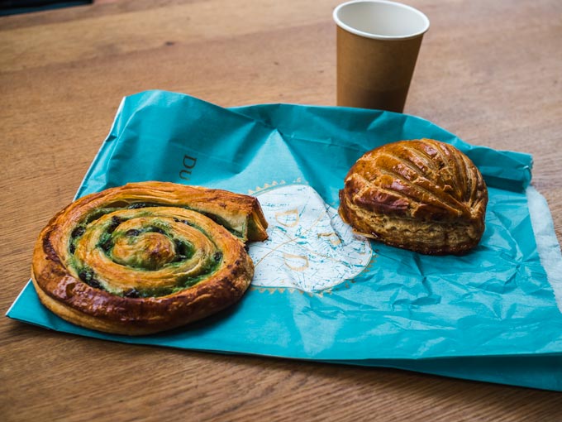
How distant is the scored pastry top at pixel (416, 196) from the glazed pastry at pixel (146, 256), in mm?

166mm

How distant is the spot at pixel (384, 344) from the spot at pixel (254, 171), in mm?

170mm

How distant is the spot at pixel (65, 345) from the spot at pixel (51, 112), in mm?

244mm

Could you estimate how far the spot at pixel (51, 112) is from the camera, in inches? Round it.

26in

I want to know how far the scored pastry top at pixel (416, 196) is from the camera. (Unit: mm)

522mm

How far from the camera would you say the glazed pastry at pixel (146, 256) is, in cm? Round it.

48cm

